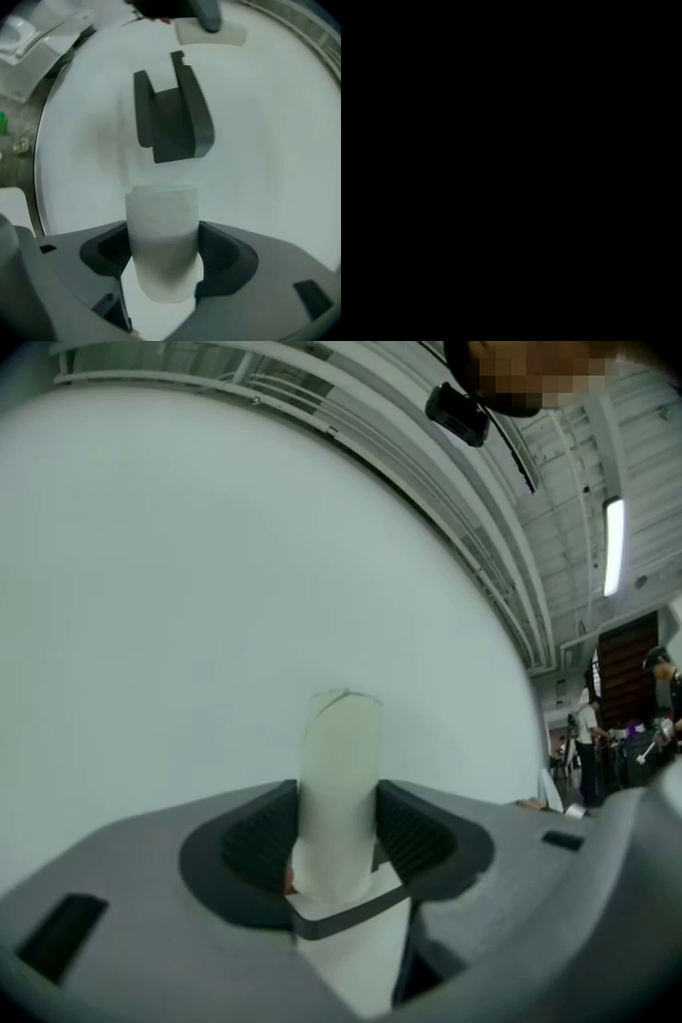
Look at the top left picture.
Which is farther out, the roll seen at (x=161, y=239) or the spot at pixel (x=235, y=135)?
The spot at pixel (x=235, y=135).

the spot at pixel (x=123, y=242) vs the spot at pixel (x=235, y=188), which is further away
The spot at pixel (x=235, y=188).

closer one? the spot at pixel (x=237, y=199) / the spot at pixel (x=149, y=181)
The spot at pixel (x=237, y=199).

Is the spot at pixel (x=201, y=186) more than 40 centimetres from where the picture was taken? Return a boolean.
False

how about the spot at pixel (x=232, y=147), is it farther than 42 centimetres from the camera
Return a boolean.
False

